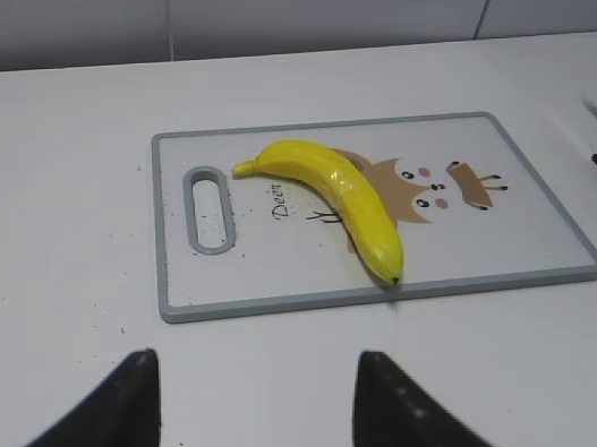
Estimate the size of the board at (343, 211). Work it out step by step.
Actual size ≈ 36.4 cm
Edges: (155, 230), (551, 190)
Size in pixels = √((551 − 155)² + (230 − 190)²) = 398 px
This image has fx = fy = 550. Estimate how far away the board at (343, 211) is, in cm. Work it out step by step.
Depth = focal length × actual size / size in pixels = 550 × 36.4 / 398 = 50.3 cm
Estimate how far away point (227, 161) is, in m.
0.541
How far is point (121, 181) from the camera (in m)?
0.520
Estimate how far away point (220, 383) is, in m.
0.387
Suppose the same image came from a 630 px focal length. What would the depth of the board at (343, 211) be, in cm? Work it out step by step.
Depth = focal length × actual size / size in pixels = 630 × 36.4 / 398 = 57.6 cm
